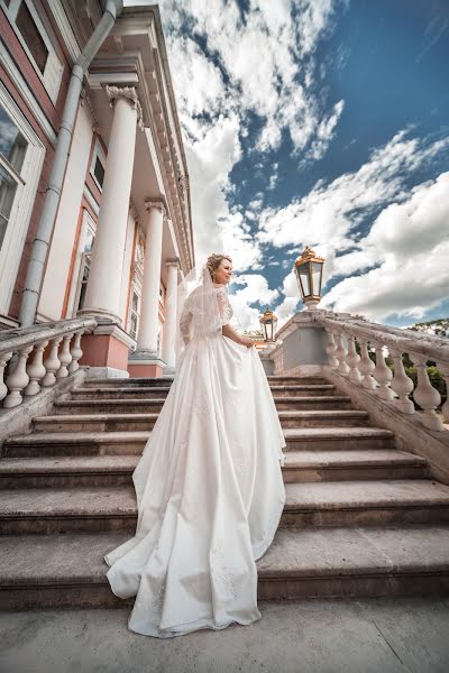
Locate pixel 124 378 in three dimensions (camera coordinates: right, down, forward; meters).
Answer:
(-1.58, 0.66, 4.21)

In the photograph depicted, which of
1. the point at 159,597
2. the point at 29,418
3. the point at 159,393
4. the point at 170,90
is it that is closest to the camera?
the point at 159,597

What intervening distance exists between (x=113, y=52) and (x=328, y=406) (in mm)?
8267

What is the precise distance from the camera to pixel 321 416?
119 inches

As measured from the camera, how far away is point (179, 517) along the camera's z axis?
1.49 meters

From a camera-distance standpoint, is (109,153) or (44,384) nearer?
(44,384)

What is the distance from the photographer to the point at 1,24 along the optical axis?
3.88 meters

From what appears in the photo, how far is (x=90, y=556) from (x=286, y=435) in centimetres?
176

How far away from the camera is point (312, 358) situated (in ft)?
14.5

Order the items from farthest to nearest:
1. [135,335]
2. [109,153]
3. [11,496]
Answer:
[135,335] > [109,153] > [11,496]

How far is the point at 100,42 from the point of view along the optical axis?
507 cm

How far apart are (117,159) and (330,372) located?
5559 mm

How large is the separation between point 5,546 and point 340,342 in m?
4.13

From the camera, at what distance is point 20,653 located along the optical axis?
108 centimetres

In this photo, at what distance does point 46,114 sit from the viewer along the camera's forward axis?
4.76 metres

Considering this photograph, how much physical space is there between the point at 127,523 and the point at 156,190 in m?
8.63

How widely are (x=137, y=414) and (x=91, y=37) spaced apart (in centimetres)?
707

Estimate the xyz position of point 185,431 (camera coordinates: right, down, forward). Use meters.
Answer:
(-0.26, 0.64, 1.81)

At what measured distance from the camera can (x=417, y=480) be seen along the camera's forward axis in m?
2.20

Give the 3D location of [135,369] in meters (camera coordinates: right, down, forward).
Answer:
(-2.45, 0.91, 7.35)

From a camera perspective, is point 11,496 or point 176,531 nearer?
point 176,531

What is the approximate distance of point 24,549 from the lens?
156 centimetres

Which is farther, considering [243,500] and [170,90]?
[170,90]
